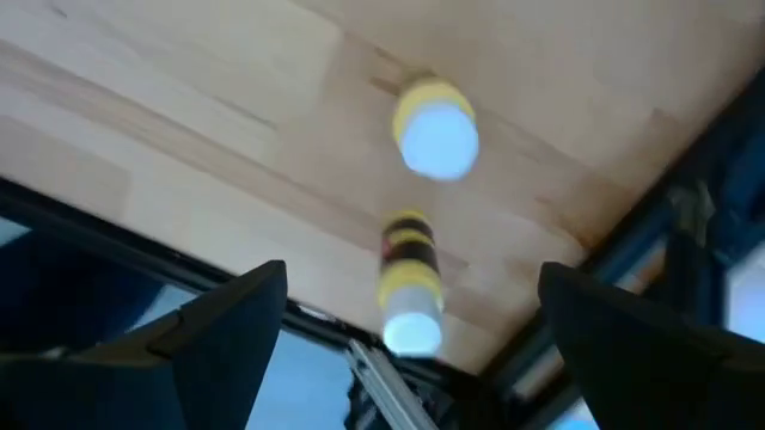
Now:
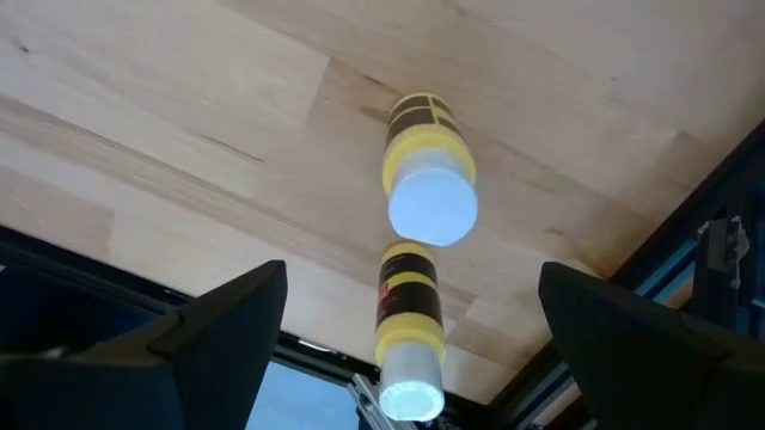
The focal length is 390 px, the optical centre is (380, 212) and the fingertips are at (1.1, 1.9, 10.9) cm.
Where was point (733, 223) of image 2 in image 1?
[701, 192]
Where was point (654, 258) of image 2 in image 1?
[633, 228]
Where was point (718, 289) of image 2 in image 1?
[688, 249]
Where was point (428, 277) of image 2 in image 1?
[428, 238]
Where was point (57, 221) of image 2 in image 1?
[75, 181]
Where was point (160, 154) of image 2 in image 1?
[178, 116]
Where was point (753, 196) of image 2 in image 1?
[717, 167]
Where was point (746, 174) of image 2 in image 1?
[713, 149]
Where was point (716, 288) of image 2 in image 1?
[686, 249]
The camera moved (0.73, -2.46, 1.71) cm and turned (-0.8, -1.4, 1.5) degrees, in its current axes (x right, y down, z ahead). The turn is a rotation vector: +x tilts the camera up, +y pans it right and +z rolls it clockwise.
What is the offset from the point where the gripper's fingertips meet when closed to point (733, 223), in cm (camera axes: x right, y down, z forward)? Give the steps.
Match in image 1: (701, 192)
Lens distortion: small
With the camera's turn undone = (701, 192) rotated by (0.8, 1.4, -1.5) degrees = (717, 177)
Disparity in y = 177 - 223 = -46 px
Pixels from centre = 177 - 212 = -35 px
Depth = (focal length * move down - pixels from centre * move ahead) / disparity = (390 * (-2.46) - (-35) * 1.71) / (-46) = (-959.4 - (-59.85)) / (-46) = -899.55 / (-46) = 19.6 cm
Right of the camera: about 18.0 cm
Down from the camera: about 0.6 cm
From the fingertips = (right, down, depth) - fingertips = (18.0, 0.6, 19.6) - (1.1, 1.9, 10.9) = (16.9, -1.3, 8.7) cm
Between the fingers? no
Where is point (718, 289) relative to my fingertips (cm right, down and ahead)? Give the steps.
Match in image 1: (688, 249)
Lens distortion: small
With the camera's turn undone = (688, 249) rotated by (0.8, 1.4, -1.5) degrees = (704, 236)
Disparity in y = 236 - 289 = -53 px
Pixels from centre = 236 - 212 = 24 px
Depth = (focal length * move down - pixels from centre * move ahead) / disparity = (390 * (-2.46) - 24 * 1.71) / (-53) = (-959.4 - 41.04) / (-53) = -1000.44 / (-53) = 18.9 cm
Right of the camera: about 16.6 cm
Down from the camera: about 3.8 cm
From the fingertips = (right, down, depth) - fingertips = (16.6, 3.8, 18.9) - (1.1, 1.9, 10.9) = (15.5, 1.9, 8.0) cm
Between the fingers? no
